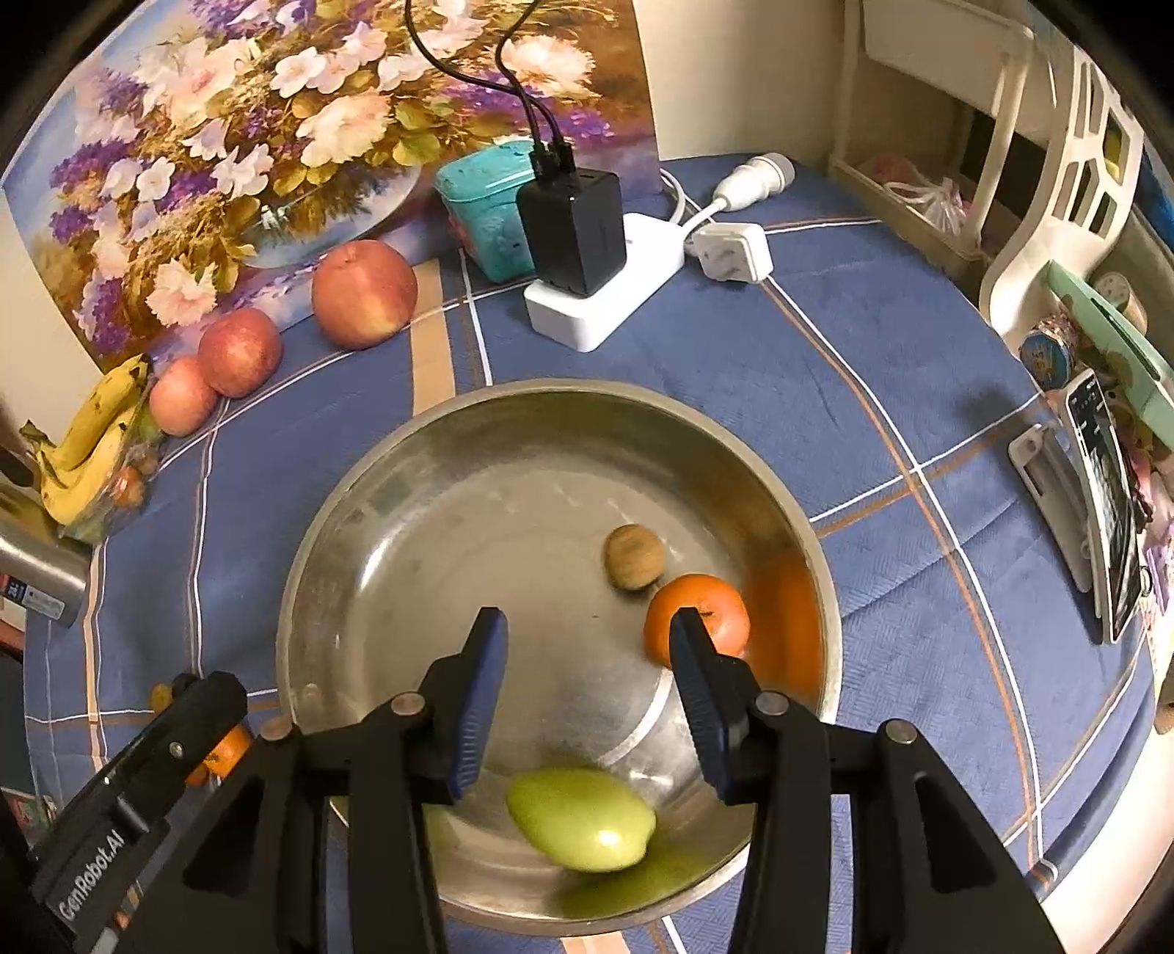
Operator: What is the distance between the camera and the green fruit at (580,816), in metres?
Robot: 0.118 m
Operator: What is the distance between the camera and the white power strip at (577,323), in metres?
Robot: 0.233 m
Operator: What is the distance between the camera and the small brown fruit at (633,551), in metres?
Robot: 0.175 m
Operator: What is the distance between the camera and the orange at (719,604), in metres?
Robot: 0.150 m
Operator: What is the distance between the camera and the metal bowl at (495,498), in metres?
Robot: 0.212 m
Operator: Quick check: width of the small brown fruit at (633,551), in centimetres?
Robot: 2.5 cm
